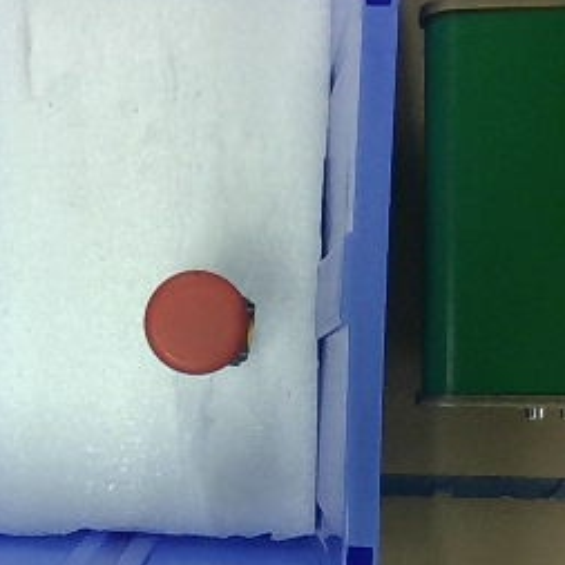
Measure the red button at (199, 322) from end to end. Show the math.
Physical span: about 4.0 cm
Edge pixels: (144, 322), (253, 322)
Apparent span = 253 - 144 = 109 px
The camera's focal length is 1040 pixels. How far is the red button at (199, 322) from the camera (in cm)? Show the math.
Distance = focal length * physical span / apparent span = 1040 * 4.0 / 109 = 38.2 cm
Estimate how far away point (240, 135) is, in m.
0.450
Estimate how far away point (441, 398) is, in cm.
40.8
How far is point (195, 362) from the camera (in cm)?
37.7
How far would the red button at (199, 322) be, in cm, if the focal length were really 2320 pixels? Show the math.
Distance = focal length * physical span / apparent span = 2320 * 4.0 / 109 = 85.1 cm
